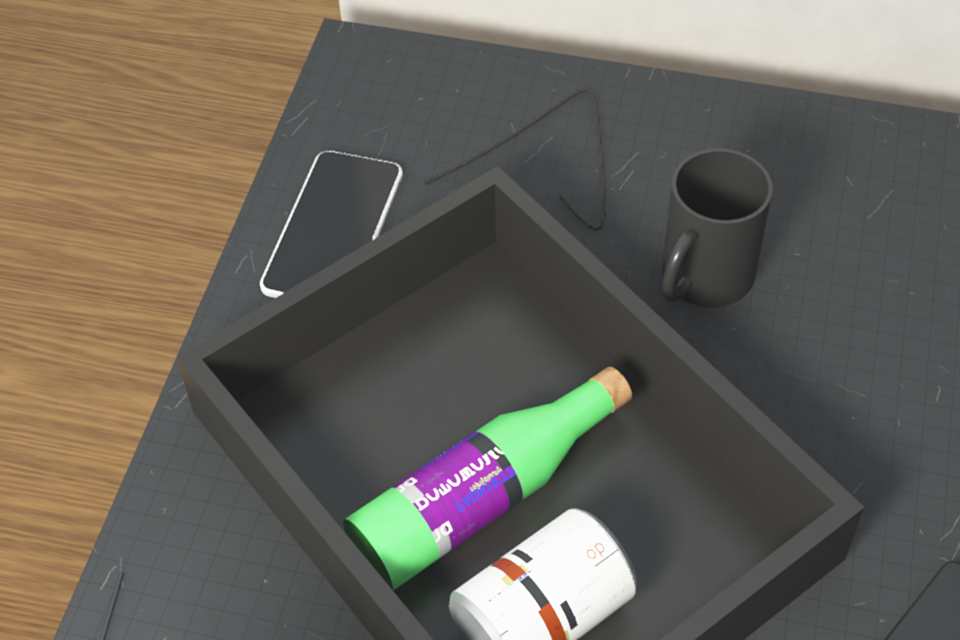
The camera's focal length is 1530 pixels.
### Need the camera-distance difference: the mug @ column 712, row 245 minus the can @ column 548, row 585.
0.17 meters.

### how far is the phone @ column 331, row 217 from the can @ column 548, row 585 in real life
0.42 meters.

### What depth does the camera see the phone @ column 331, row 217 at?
1.29 meters.

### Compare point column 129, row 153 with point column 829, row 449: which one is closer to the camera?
Point column 829, row 449.

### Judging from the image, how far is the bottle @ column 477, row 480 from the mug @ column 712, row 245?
0.27 meters.

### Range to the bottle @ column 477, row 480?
1.07 meters.

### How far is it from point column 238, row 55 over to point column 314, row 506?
1.54 meters.

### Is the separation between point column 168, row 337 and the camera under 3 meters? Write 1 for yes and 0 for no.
1

